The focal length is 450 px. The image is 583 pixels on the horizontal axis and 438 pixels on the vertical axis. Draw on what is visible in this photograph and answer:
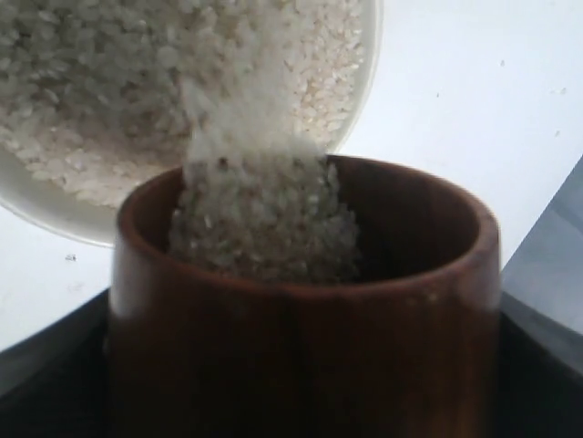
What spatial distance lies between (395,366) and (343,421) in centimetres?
1.1

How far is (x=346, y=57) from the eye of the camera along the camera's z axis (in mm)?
150

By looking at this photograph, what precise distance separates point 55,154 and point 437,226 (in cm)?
10.8

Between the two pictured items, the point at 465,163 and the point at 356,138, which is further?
the point at 465,163

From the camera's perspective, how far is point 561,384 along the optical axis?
0.07 m

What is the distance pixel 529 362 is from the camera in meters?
0.08

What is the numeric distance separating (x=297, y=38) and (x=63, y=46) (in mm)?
65

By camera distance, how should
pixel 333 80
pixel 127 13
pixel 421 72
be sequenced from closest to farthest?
pixel 127 13, pixel 333 80, pixel 421 72

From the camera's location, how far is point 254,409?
0.07 meters

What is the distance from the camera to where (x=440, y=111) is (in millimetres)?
264

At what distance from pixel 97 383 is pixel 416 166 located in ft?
0.78

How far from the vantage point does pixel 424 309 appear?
0.230 ft

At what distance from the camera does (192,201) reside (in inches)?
4.45

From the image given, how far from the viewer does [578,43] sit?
0.29 metres

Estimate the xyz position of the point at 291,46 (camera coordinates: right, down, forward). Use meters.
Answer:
(0.000, -0.047, 0.139)

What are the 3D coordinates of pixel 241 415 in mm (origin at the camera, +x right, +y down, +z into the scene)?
(-8, 33, 69)

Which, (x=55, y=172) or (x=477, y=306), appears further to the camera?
(x=55, y=172)

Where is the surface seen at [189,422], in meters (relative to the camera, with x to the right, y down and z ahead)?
(-0.016, 0.035, 0.072)

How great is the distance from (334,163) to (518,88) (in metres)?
0.21

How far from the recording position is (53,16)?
10.9 centimetres

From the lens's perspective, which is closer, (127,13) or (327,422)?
(327,422)

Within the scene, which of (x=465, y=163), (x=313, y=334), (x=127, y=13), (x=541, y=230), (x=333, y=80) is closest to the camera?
(x=313, y=334)

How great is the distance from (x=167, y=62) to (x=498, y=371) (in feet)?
0.36
